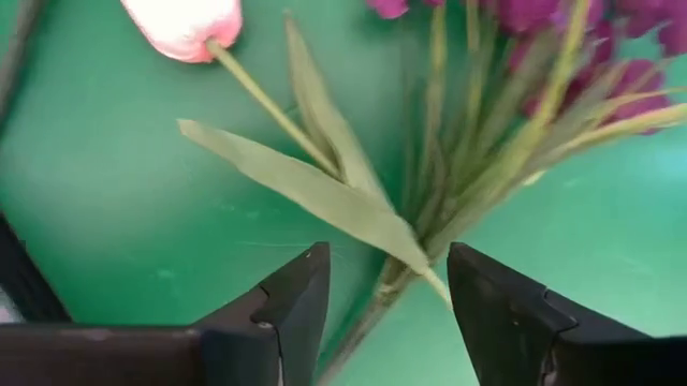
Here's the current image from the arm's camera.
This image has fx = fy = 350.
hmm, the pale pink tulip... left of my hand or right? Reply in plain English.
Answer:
To center on the pale pink tulip, the arm must translate left.
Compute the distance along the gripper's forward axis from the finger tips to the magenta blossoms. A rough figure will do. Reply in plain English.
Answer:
The approach depth from the fingertips to the magenta blossoms is about 2 inches.
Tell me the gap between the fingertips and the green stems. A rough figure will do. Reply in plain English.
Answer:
The distance separating the green stems from the fingertips is 2 inches.
